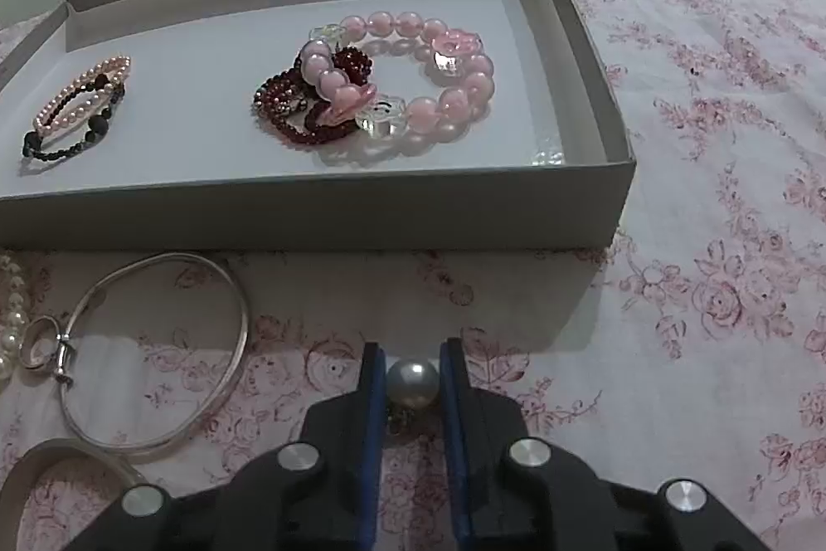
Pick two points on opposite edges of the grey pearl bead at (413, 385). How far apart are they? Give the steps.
True size ≈ 1.2 cm
Edge pixels: (413, 359), (413, 410)
Apparent size = 410 − 359 = 51 px
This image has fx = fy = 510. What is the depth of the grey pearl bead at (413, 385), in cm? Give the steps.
Depth = focal length × true size ÷ apparent size = 510 × 1.2 ÷ 51 = 12.0 cm
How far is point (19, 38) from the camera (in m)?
0.351
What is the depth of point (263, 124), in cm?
20.2
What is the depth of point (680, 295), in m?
0.136
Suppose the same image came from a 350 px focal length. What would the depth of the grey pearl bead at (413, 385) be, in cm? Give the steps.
Depth = focal length × true size ÷ apparent size = 350 × 1.2 ÷ 51 = 8.2 cm
